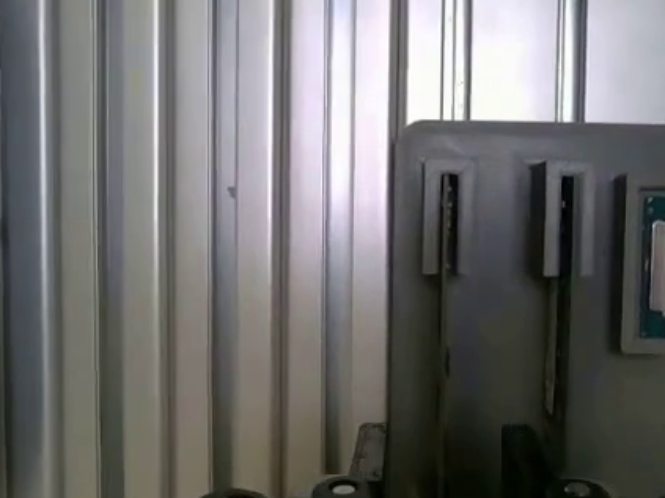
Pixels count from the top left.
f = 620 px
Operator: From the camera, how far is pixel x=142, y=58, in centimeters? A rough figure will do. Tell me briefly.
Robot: The depth of pixel x=142, y=58 is 22 centimeters.
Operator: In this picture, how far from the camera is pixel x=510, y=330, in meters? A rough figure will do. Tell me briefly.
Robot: The estimated depth of pixel x=510, y=330 from the camera is 0.20 meters.
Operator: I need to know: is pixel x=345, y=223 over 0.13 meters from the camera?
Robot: yep
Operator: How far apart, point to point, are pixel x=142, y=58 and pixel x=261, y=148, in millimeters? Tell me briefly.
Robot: distance from pixel x=142, y=58 to pixel x=261, y=148 is roughly 52 millimeters
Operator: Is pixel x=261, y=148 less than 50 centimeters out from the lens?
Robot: yep
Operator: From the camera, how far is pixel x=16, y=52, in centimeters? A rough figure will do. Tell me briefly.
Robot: The camera sees pixel x=16, y=52 at a depth of 23 centimeters.
